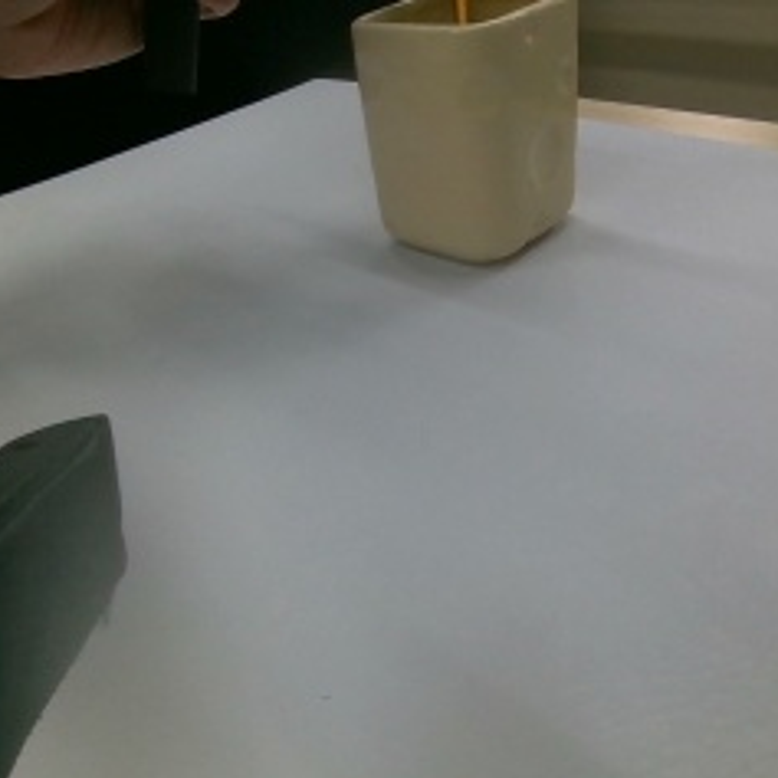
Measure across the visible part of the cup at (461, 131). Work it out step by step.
True size ~ 9.8 cm
Opposite edges: (369, 131), (576, 131)
Size in the image = 576 - 369 = 207 px
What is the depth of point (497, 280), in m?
0.338
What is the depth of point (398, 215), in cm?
36.0
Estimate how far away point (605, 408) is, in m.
0.256
